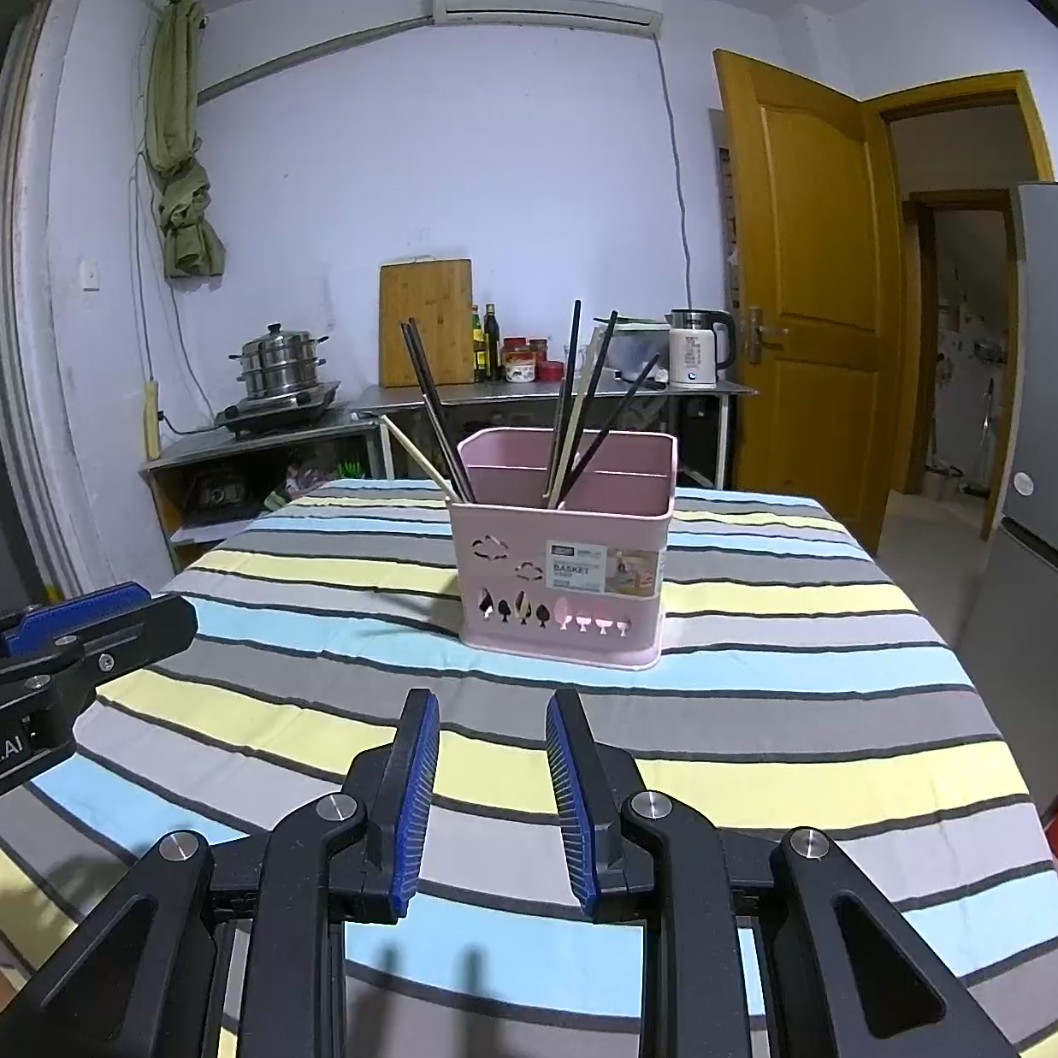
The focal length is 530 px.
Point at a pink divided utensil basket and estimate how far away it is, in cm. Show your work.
Position in the image: (556, 584)
Edge pixels: (453, 533), (664, 552)
Apparent size = sqrt((664 - 453)^2 + (552 - 533)^2) = 212 px
True size ≈ 13.7 cm
Depth = focal length * true size / apparent size = 530 * 13.7 / 212 = 34.2 cm
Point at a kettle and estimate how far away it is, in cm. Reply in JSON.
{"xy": [694, 361], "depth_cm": 133.8}
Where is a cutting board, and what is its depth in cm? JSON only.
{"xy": [428, 291], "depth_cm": 156.0}
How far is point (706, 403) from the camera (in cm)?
157.8
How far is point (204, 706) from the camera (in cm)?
33.0
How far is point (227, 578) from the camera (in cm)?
50.1
